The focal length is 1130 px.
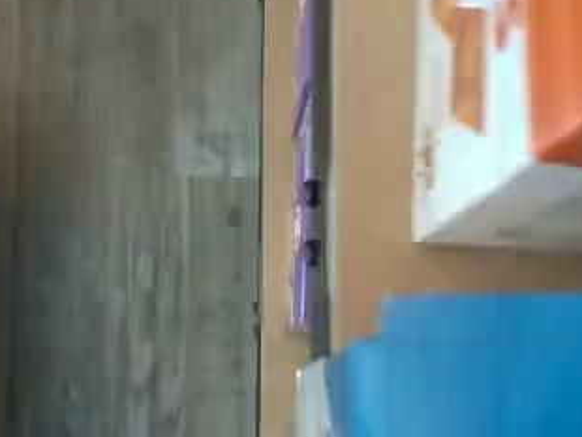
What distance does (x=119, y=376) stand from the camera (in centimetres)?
102.8

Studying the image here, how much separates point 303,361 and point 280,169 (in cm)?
16.9

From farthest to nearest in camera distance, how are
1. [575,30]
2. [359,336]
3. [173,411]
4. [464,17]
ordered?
1. [173,411]
2. [359,336]
3. [464,17]
4. [575,30]

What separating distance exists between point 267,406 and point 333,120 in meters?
0.667

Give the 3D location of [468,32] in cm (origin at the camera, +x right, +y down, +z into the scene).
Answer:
(4.0, -4.2, 25.1)

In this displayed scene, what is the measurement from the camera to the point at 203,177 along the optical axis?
1057 mm

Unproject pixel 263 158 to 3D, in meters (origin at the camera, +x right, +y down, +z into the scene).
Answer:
(-0.024, -0.054, 1.018)

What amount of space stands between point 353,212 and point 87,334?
29.10 inches

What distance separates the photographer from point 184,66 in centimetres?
107.1

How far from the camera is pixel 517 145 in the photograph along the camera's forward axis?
20.9cm

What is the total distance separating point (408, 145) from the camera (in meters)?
0.332

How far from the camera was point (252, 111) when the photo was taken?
1.069m

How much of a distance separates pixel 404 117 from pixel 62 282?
74.8cm

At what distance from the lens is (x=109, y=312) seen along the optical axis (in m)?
1.035

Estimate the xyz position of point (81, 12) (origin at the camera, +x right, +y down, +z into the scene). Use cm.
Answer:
(-19.5, -19.3, 107.2)

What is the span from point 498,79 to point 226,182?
842mm

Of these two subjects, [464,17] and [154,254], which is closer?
[464,17]

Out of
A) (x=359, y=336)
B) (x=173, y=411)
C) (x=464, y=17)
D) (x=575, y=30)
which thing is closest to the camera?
(x=575, y=30)

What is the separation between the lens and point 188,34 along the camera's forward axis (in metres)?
1.075

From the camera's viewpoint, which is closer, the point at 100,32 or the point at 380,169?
the point at 380,169

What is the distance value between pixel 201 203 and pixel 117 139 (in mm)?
98

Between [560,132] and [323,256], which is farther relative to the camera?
[323,256]

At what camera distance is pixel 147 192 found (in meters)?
1.052
